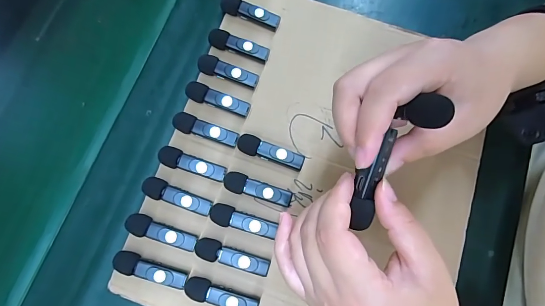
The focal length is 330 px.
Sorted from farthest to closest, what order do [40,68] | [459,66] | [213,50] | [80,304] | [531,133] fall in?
[40,68] → [213,50] → [80,304] → [531,133] → [459,66]

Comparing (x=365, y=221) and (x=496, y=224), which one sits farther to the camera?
(x=496, y=224)

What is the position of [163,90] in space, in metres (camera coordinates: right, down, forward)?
(-0.114, -0.065, 0.345)

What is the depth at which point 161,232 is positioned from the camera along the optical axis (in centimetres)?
29.5

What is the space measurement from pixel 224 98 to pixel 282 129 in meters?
0.07

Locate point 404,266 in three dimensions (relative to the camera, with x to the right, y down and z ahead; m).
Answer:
(0.076, 0.066, 0.191)

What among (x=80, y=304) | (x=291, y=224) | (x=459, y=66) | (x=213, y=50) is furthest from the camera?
(x=213, y=50)

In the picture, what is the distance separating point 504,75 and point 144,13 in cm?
36.2

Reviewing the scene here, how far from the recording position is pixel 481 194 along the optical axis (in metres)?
0.32

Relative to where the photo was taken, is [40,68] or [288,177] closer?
[288,177]

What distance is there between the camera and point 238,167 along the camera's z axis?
325 mm

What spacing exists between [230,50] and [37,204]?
0.25m

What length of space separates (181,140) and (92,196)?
0.327 feet

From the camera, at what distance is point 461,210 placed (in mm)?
319

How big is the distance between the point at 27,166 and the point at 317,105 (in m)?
0.31

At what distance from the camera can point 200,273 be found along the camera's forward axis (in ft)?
0.98

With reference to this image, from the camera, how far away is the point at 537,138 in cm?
25.5

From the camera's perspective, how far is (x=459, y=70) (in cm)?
18.5

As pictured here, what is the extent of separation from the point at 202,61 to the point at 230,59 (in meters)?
0.03

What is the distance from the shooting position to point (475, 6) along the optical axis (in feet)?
1.21

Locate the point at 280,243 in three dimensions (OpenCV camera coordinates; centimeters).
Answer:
(0.6, 6.3, 23.1)

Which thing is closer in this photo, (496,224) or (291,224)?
(291,224)

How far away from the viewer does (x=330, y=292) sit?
0.18 meters
